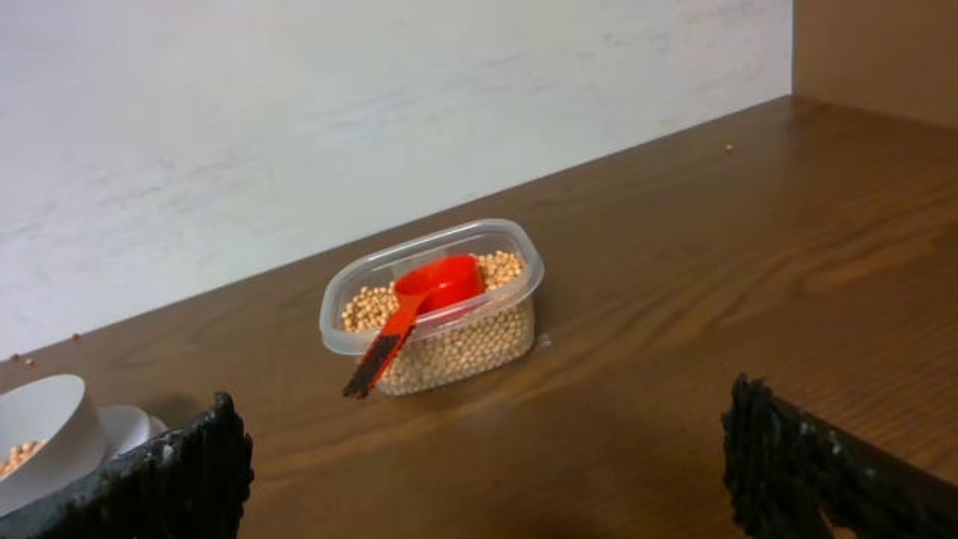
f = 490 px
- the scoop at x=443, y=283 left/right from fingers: 0.022m left
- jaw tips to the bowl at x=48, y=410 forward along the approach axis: 0.195m
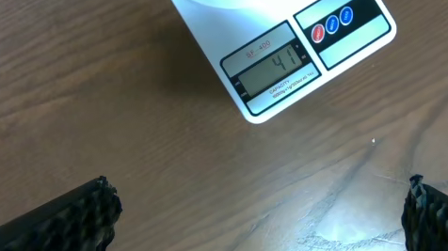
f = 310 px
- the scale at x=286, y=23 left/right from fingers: 0.020m right
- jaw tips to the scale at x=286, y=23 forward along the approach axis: 0.185m
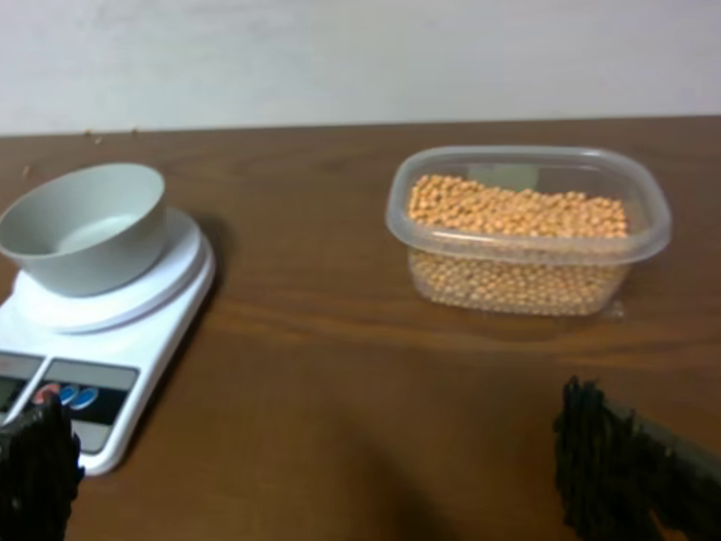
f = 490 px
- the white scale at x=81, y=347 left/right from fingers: 0.151m left
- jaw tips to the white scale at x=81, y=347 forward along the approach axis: 0.200m
